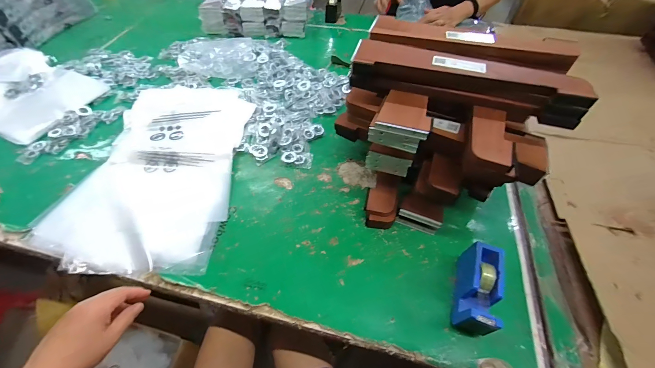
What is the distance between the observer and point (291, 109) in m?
0.80

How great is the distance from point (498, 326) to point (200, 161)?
646 mm

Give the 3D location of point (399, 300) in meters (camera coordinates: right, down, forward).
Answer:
(0.124, 0.202, 0.489)

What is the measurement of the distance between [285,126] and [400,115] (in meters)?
0.36

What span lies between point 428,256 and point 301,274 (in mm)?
243

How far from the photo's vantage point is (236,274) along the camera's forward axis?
0.51 meters

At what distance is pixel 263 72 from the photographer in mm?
881

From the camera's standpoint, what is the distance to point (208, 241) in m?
0.56

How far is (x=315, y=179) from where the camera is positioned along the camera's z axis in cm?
65.1

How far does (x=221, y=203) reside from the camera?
0.61 meters

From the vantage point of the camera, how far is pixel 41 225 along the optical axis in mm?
579

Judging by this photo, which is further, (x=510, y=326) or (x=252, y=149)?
(x=252, y=149)

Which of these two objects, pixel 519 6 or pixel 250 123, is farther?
pixel 519 6

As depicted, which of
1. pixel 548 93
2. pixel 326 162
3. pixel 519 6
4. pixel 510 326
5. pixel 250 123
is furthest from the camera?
pixel 519 6

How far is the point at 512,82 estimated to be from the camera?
42.0 cm

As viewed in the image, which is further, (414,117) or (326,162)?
(326,162)

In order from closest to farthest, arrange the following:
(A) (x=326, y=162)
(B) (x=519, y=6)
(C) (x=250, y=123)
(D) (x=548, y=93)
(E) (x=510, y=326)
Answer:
(D) (x=548, y=93) → (E) (x=510, y=326) → (A) (x=326, y=162) → (C) (x=250, y=123) → (B) (x=519, y=6)

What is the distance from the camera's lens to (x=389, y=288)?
502 mm

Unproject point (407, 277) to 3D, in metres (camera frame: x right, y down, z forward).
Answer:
(0.146, 0.169, 0.512)

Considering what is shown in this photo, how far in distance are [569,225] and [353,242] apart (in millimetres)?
420

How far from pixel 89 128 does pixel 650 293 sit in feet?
4.14

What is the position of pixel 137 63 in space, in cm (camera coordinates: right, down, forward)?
(-64.1, -40.7, 95.4)

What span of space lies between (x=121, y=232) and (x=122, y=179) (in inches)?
5.62
